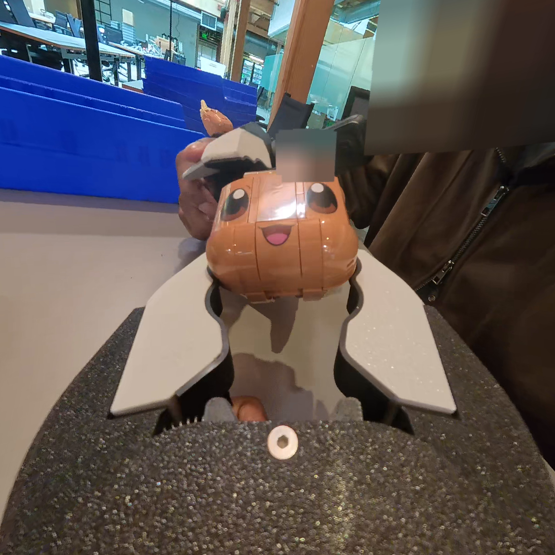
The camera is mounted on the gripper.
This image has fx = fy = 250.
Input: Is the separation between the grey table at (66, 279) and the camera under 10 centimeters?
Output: Nope.
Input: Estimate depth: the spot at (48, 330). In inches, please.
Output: 6.9
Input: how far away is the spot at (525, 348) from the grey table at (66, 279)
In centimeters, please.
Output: 40.0
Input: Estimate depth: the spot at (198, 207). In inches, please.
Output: 9.5
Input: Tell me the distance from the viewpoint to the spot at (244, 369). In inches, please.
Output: 7.5
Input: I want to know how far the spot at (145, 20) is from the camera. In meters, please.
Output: 4.850
